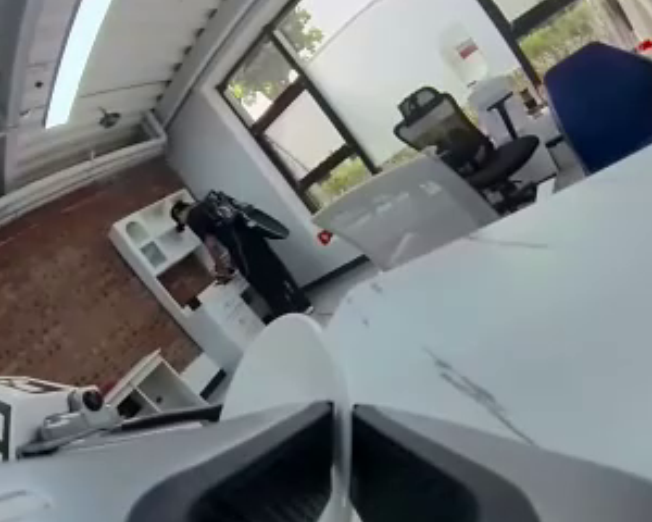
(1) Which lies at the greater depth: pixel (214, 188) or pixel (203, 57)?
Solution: pixel (214, 188)
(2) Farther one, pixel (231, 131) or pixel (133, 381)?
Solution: pixel (231, 131)
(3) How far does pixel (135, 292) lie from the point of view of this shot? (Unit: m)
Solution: 3.10
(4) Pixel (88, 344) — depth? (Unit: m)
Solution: 2.61
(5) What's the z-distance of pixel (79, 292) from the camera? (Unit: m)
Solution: 2.71
